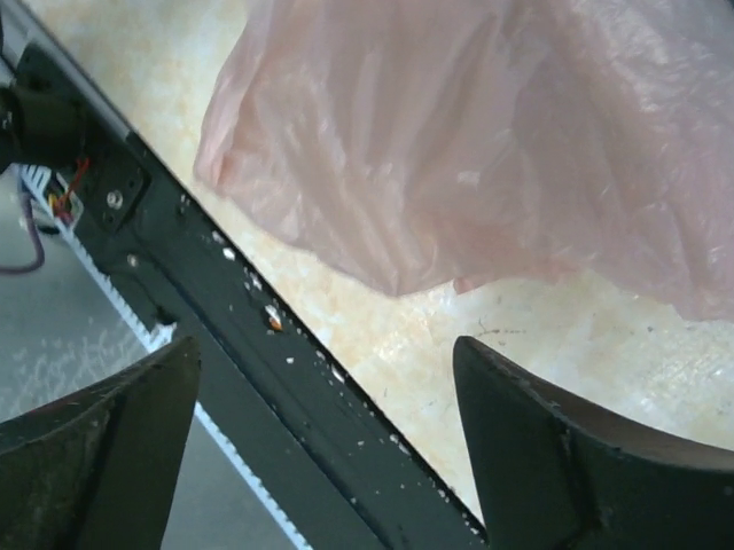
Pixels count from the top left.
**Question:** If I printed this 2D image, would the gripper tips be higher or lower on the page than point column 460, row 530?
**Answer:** higher

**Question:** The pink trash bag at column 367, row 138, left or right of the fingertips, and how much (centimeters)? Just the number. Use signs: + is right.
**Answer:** 1.5

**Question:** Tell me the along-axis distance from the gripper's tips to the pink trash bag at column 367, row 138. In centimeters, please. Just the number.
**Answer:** 8.3

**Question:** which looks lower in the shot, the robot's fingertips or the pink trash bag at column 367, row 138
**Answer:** the robot's fingertips

